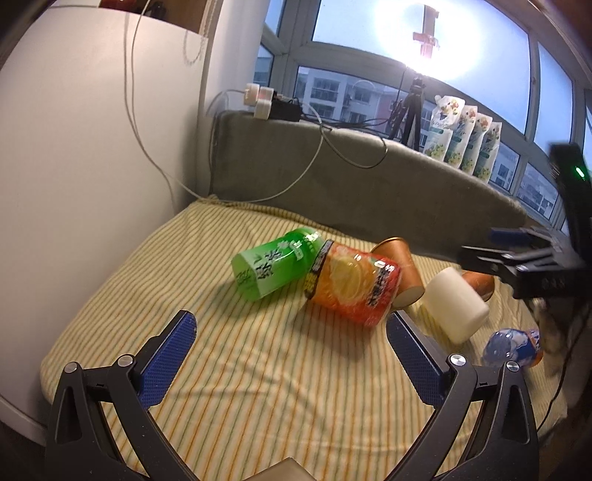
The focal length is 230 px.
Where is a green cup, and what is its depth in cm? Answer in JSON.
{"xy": [275, 262], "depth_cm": 25.4}
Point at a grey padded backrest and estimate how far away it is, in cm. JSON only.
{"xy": [370, 177], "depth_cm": 42.7}
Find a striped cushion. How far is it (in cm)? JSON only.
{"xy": [229, 370], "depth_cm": 18.6}
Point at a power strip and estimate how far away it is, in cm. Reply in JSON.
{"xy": [273, 103], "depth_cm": 40.1}
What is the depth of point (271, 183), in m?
0.47
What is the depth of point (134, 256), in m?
0.29
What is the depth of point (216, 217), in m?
0.42
